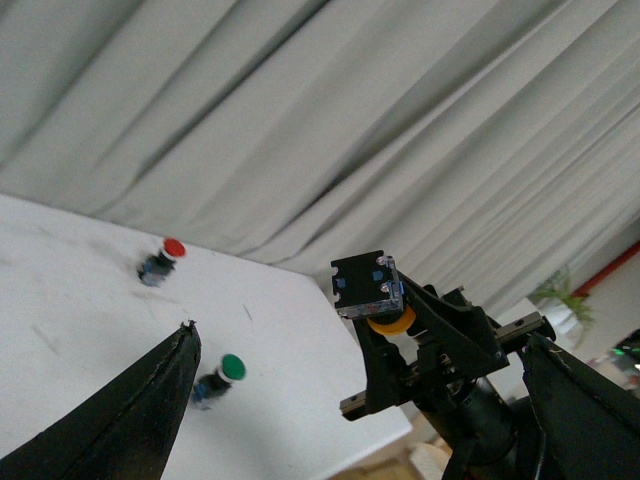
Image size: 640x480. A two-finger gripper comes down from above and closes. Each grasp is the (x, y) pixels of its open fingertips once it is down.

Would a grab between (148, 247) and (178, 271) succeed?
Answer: Yes

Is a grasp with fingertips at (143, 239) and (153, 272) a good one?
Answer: No

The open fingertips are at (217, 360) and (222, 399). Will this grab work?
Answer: Yes

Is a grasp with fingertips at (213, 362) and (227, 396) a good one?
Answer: Yes

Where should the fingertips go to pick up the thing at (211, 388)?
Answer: [[205, 362], [235, 396]]

